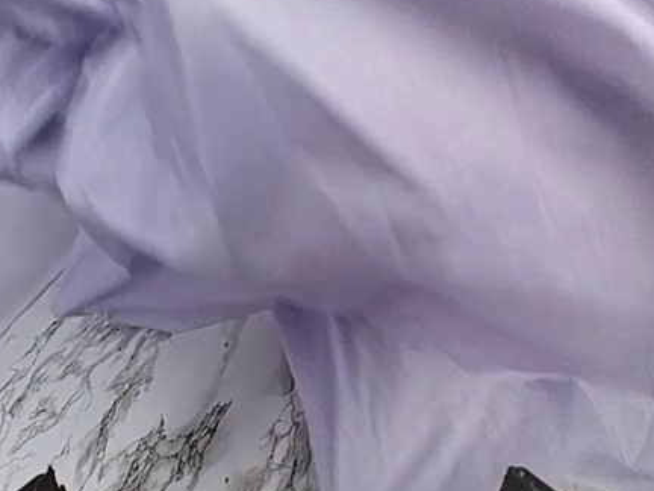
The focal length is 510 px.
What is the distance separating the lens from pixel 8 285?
1.742 feet

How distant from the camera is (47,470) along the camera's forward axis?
13.58 inches

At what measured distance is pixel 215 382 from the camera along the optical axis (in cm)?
37.4

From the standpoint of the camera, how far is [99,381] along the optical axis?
40.6cm

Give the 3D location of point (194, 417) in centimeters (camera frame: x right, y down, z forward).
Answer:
(-9.6, 12.8, 35.4)

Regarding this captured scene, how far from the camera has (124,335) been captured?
1.448ft

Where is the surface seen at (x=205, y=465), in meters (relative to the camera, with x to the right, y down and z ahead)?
(-0.081, 0.152, 0.321)

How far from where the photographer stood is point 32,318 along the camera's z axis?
0.504 m

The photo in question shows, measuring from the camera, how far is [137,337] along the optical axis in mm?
435

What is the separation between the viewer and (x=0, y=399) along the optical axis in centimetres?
42.2

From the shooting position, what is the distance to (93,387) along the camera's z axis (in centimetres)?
40.3

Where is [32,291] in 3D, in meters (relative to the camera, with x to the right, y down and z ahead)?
(-0.355, 0.057, 0.546)
